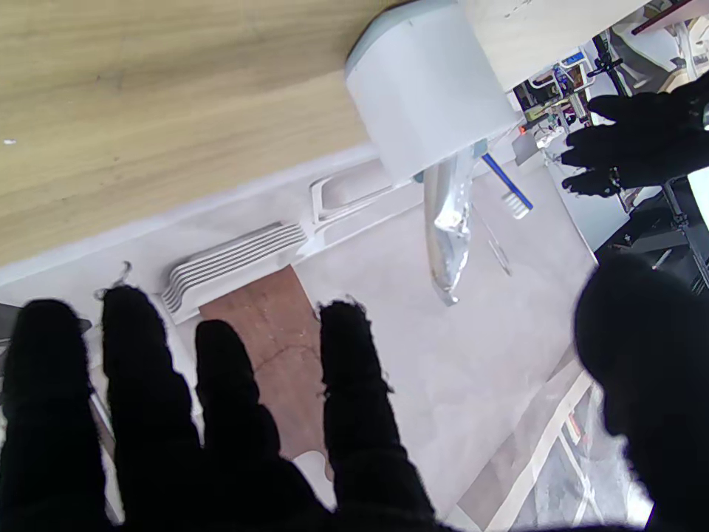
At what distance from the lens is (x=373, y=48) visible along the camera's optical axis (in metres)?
0.302

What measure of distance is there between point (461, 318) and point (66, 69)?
0.788 m

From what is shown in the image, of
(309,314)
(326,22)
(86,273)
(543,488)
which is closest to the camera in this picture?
(326,22)

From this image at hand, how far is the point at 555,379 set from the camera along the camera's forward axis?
0.980m

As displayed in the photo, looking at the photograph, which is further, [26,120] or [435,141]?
[435,141]

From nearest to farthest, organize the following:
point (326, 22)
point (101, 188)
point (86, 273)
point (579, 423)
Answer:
1. point (326, 22)
2. point (101, 188)
3. point (86, 273)
4. point (579, 423)

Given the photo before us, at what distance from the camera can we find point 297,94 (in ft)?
1.186

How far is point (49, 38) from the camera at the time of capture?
153mm

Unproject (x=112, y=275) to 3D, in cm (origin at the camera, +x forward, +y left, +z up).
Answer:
(49.3, 31.9, -1.3)

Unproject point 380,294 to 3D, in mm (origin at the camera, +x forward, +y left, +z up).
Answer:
(747, -44, -52)

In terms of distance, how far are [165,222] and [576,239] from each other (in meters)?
1.117

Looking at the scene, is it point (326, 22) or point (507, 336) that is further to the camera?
point (507, 336)

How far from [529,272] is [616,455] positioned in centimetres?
47.7

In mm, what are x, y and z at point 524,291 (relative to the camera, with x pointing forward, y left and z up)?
(1007, -390, -60)

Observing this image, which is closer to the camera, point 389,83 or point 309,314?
point 389,83

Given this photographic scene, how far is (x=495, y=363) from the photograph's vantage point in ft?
2.872

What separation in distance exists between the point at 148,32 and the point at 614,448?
1242mm

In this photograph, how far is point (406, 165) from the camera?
1.045ft

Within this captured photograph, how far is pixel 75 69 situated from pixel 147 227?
1.211 feet

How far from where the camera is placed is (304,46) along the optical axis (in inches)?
11.07

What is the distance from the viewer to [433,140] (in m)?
0.300

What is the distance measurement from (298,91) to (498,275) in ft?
2.410

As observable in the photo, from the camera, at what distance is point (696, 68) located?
66.28 inches
